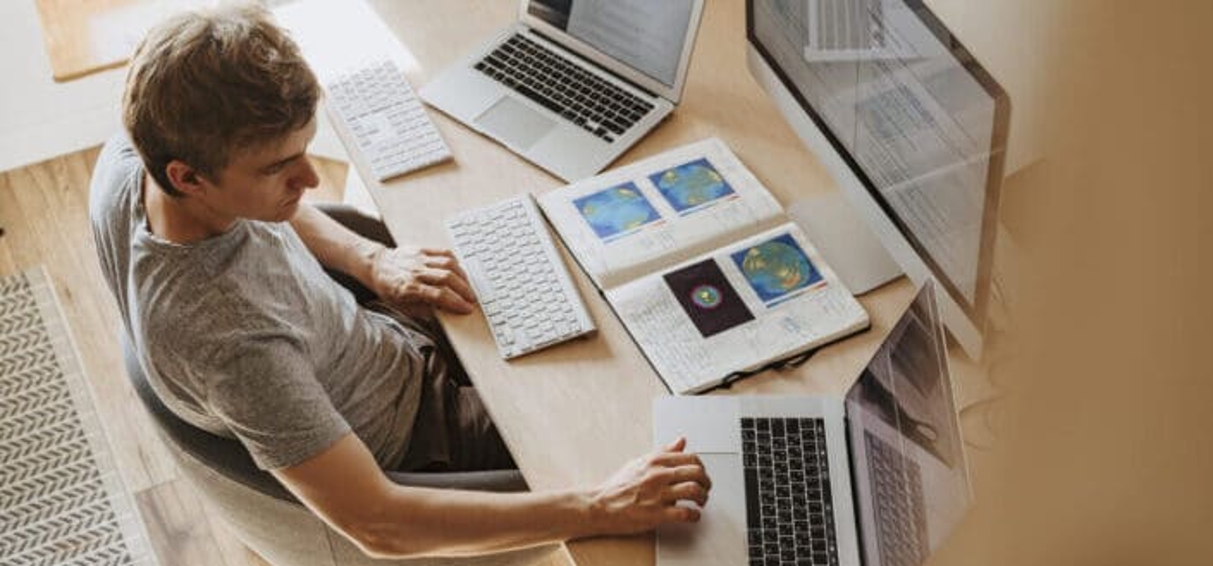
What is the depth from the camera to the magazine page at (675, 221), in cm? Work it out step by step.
Edges: (564, 245), (754, 174)
Physical span across the view ≈ 29.0 cm
Apparent span = √((754 - 564)² + (245 - 174)²) = 203 px
Focal length ≈ 1220 px
Distance from the camera = focal length × physical span / apparent span = 1220 × 29.0 / 203 = 174.3 cm
